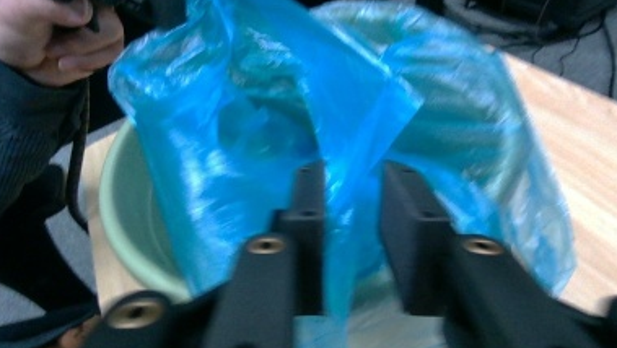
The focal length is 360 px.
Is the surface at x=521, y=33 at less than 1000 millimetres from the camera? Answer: no
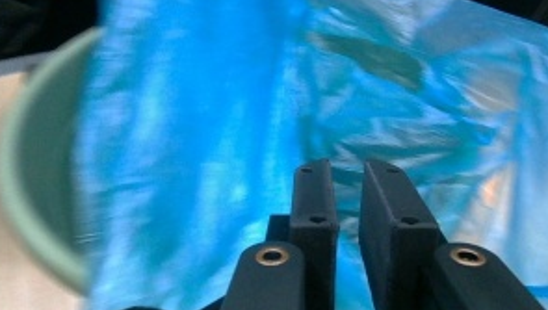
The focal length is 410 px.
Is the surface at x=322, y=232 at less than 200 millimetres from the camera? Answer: yes
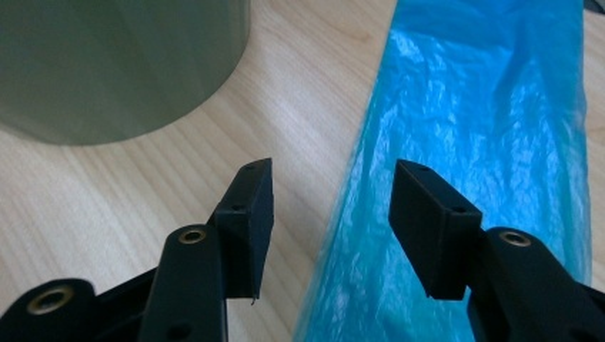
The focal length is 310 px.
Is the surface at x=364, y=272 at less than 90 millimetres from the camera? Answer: no
